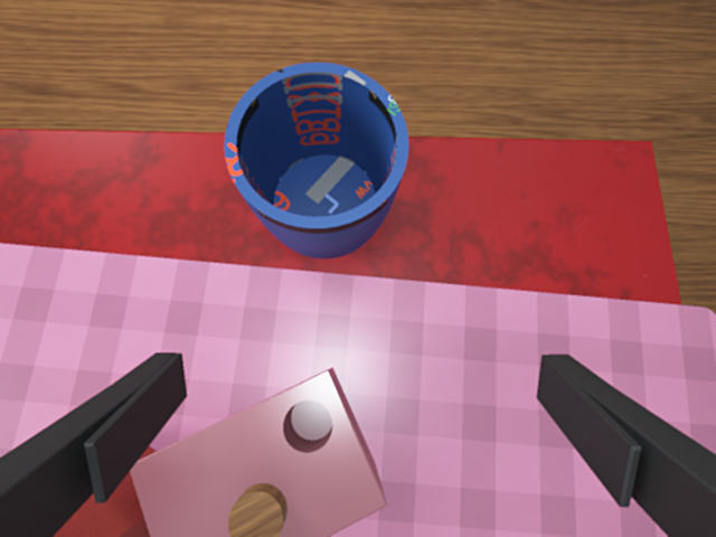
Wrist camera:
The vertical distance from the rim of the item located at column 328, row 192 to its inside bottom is 2.5 in.
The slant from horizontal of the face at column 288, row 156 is 82°.
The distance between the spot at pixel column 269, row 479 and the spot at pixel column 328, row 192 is 5.7 in.
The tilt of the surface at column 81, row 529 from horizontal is 90°.
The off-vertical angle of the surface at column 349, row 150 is 8°.
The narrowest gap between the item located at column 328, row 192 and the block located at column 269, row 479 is 2.1 in.
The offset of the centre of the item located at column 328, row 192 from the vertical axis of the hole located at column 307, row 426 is 4.3 in.
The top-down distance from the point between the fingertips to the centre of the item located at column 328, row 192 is 3.6 in.
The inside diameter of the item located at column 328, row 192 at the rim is 2.6 in.
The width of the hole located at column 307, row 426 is 0.7 in.
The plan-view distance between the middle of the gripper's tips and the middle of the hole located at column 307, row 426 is 1.0 in.
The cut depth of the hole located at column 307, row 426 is 0.9 in.
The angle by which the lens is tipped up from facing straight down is 13°.
